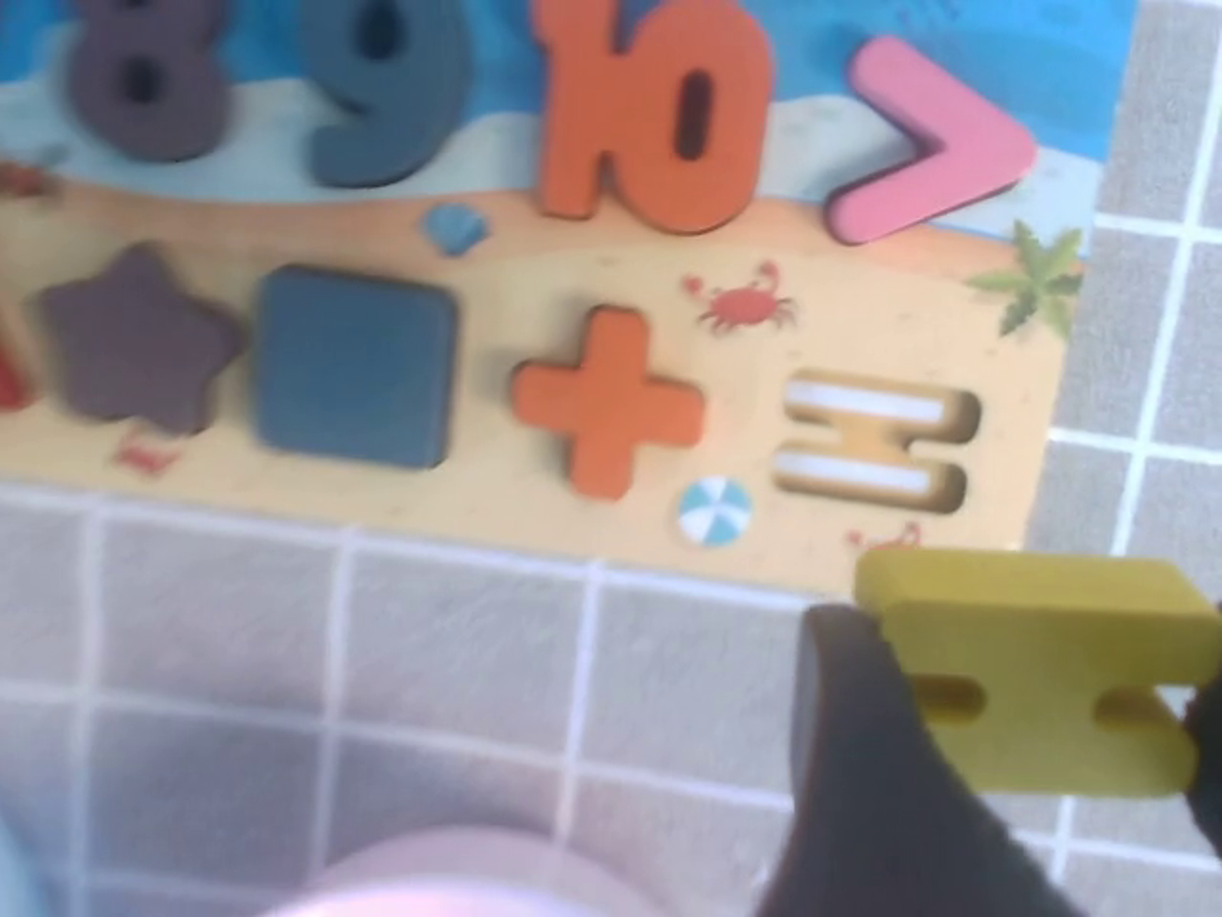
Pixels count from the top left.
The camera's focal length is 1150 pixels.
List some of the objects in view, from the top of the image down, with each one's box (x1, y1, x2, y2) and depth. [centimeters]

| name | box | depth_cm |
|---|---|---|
| orange number ten block | [533, 0, 775, 233] | 19.6 |
| pink arrow-shaped block | [827, 36, 1039, 245] | 19.4 |
| wooden puzzle board | [0, 183, 1064, 590] | 20.7 |
| light blue object | [424, 203, 491, 258] | 20.6 |
| purple star block | [40, 245, 244, 436] | 20.8 |
| blue square block | [254, 266, 458, 468] | 20.4 |
| orange plus sign block | [512, 306, 705, 501] | 20.6 |
| light blue object | [680, 478, 752, 546] | 21.6 |
| orange number ten block | [855, 550, 1222, 797] | 11.4 |

